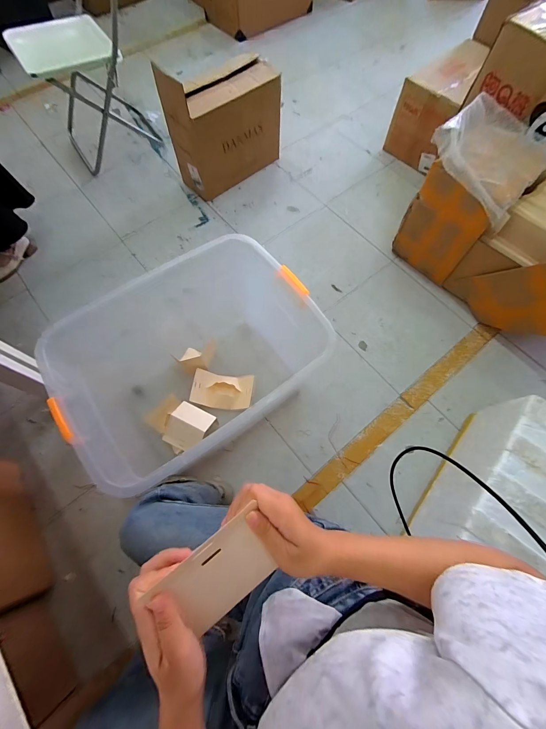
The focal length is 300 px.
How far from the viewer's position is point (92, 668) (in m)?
0.849

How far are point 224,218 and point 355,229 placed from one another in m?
0.638

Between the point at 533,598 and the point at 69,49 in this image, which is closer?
the point at 533,598

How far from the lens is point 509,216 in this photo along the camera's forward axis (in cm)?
94.8

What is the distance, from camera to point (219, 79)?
1.263 m

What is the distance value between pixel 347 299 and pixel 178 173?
43.49 inches

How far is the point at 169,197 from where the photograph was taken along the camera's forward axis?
148.6 cm

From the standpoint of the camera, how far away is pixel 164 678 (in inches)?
9.71

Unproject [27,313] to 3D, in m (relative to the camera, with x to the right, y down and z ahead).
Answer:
(-1.007, -0.208, 1.219)

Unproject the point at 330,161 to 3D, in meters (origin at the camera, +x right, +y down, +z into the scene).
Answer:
(0.305, -1.081, 1.586)

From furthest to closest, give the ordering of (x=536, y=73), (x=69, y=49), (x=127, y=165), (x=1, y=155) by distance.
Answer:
(x=1, y=155) → (x=127, y=165) → (x=69, y=49) → (x=536, y=73)

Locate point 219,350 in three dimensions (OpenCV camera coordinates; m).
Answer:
(-0.199, -0.050, 1.103)

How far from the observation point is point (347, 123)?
1.708m

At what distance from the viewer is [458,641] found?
0.187 m

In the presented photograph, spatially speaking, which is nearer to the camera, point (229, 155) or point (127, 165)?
point (229, 155)

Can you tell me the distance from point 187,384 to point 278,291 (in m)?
0.457

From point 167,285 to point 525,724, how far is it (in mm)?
1212

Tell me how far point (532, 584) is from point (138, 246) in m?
1.585

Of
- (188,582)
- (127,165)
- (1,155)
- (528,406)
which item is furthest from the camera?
(1,155)

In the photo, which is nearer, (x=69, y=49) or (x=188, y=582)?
(x=188, y=582)

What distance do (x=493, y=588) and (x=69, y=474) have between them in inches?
49.95

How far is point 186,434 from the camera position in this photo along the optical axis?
0.945 meters

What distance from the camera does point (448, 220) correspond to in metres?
1.068
